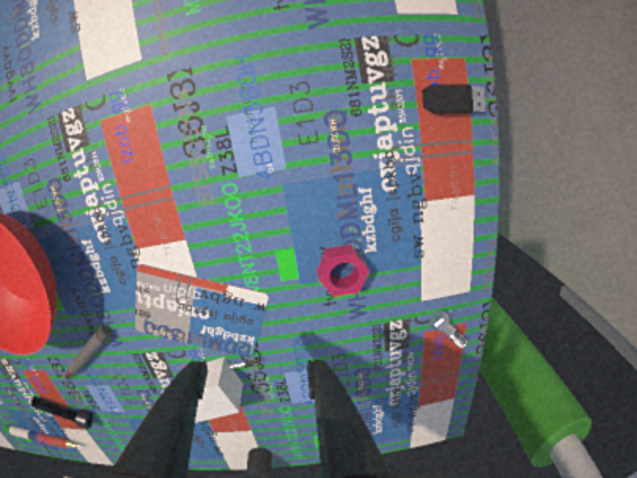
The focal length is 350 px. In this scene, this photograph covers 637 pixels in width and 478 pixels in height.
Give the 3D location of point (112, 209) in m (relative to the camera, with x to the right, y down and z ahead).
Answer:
(-0.123, -0.019, 0.187)

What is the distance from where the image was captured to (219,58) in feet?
0.54

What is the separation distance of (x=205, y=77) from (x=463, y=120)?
144 millimetres

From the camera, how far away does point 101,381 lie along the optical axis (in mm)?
236

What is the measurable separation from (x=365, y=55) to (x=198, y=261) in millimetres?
152

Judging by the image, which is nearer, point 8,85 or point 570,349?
point 8,85

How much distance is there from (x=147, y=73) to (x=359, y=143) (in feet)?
0.40

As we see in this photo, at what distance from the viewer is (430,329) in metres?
0.24

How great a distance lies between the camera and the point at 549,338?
4.707 feet

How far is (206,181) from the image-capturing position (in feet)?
0.61

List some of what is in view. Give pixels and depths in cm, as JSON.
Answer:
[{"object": "plug", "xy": [453, 98], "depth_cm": 17.3}, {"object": "bolt", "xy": [244, 364], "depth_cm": 23.1}, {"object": "block", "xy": [219, 392], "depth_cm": 20.8}, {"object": "card", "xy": [198, 310], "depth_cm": 21.6}, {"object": "nut", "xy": [345, 282], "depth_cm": 21.0}, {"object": "pen", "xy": [88, 349], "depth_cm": 21.1}]

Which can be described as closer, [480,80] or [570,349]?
[480,80]

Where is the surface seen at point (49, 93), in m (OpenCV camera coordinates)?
(-0.158, -0.091, 0.156)

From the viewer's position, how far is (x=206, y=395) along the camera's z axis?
0.21 m

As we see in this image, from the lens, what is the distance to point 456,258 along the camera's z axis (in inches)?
8.58

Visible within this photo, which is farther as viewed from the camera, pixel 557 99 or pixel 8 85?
pixel 557 99

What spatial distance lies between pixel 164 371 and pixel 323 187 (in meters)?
0.18

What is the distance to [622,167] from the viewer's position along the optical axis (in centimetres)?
34.8
